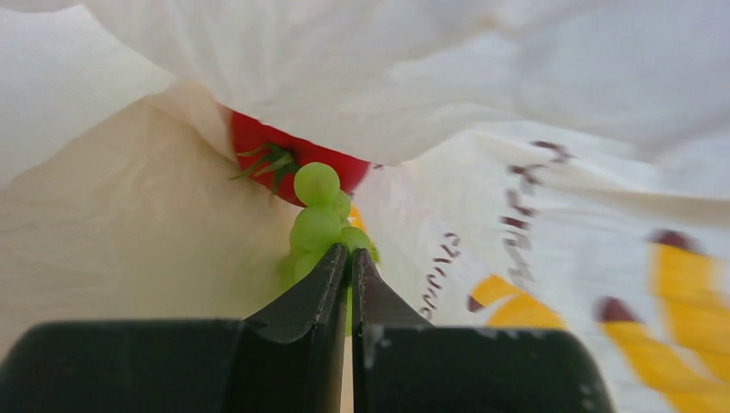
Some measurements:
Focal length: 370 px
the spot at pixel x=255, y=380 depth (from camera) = 41 mm
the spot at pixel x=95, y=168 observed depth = 150 mm
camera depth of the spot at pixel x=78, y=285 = 136 mm
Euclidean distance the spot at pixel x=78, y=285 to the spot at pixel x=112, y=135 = 64 mm
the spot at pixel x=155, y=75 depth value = 181 mm
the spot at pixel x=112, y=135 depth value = 158 mm
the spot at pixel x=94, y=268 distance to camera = 142 mm
